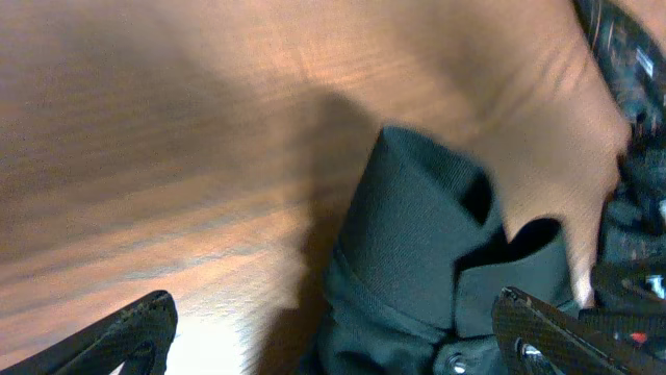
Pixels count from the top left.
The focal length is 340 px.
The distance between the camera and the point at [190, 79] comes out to 18.7 cm.
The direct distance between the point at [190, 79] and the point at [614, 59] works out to 47.1 cm.
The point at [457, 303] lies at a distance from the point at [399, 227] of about 4.4 cm.
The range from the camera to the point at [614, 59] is 39.7 cm.
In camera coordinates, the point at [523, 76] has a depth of 32.9 cm.
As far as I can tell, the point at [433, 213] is 14.7 cm from the camera.
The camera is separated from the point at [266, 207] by 19.5 cm.
